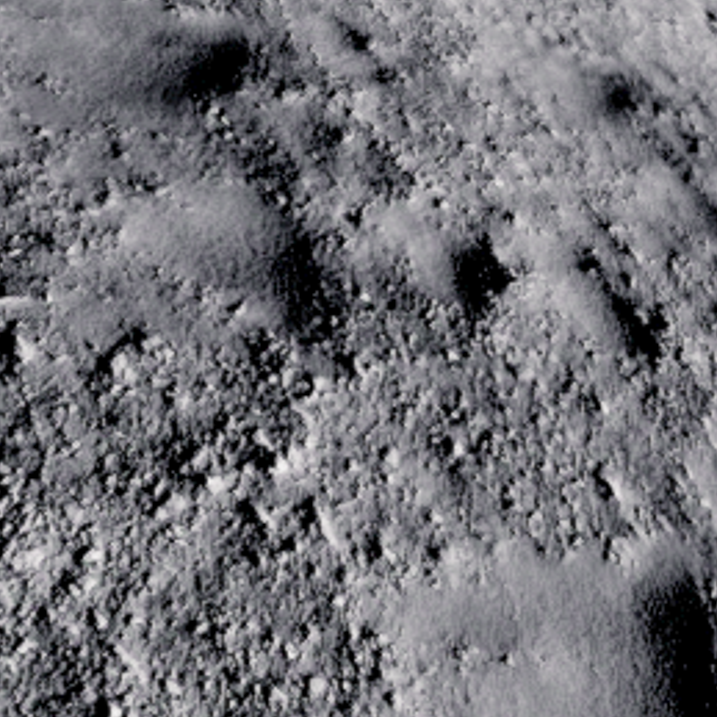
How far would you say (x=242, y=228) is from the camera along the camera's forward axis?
4489 mm

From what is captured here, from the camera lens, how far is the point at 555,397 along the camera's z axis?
454 cm

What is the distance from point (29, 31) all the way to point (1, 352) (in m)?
2.34

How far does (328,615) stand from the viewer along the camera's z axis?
3053mm

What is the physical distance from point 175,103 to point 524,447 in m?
2.61

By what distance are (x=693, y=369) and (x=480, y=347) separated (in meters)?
1.55

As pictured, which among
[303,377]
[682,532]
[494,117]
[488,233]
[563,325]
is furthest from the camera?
[494,117]

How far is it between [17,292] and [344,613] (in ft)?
5.96

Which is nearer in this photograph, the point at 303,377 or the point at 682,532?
the point at 303,377

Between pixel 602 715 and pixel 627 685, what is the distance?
0.22 meters

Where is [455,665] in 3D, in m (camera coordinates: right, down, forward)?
(0.36, 1.14, 3.11)

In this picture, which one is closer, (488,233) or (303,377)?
(303,377)

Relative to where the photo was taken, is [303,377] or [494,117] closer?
[303,377]

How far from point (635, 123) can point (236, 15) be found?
355cm

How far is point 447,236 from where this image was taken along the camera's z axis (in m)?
5.21

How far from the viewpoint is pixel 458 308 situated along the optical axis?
4751 millimetres

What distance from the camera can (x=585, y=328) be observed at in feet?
16.8

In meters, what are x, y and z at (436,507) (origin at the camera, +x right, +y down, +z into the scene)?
(0.33, 0.64, 3.65)

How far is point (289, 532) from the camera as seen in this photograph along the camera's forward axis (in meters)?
3.26

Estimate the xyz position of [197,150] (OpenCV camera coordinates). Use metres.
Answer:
(-0.81, -1.00, 4.82)

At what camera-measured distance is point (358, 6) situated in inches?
273

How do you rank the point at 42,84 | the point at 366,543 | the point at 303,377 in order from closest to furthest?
the point at 366,543, the point at 303,377, the point at 42,84

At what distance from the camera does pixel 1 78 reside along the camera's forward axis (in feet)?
15.2
